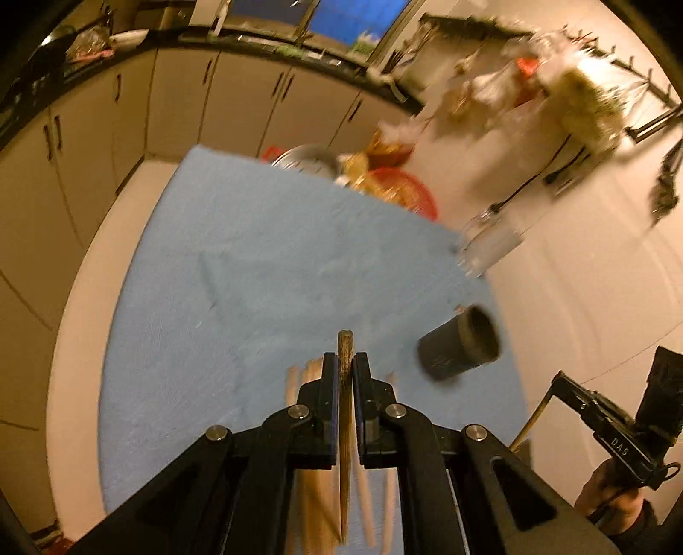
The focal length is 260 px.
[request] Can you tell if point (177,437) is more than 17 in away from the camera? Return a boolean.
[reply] false
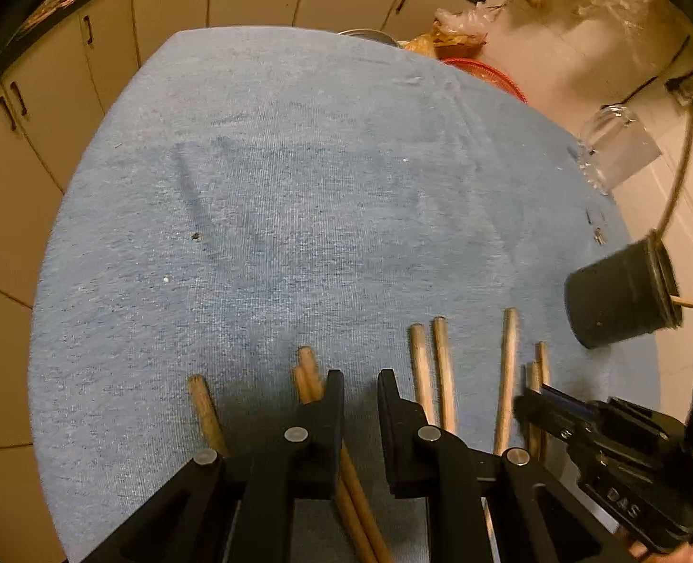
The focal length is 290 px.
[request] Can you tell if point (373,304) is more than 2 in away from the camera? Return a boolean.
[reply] true
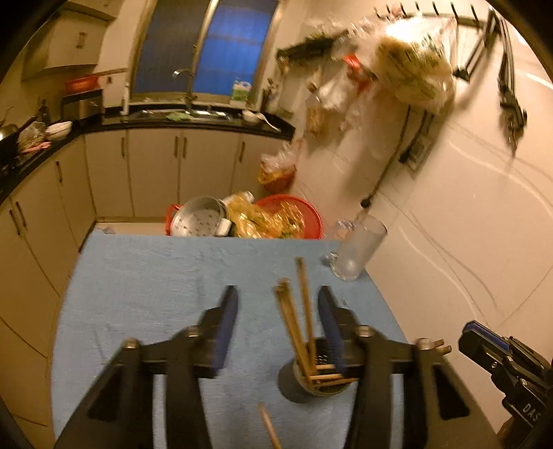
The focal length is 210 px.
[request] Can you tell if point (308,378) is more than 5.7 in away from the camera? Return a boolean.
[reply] true
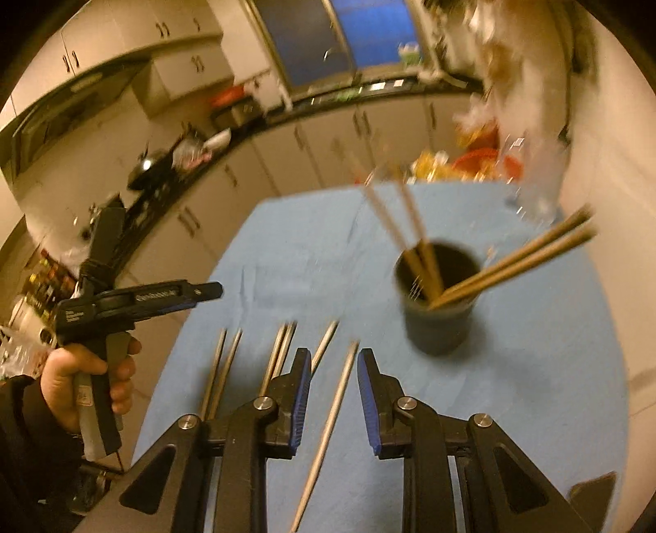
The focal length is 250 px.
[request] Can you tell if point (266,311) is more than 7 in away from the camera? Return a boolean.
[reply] true
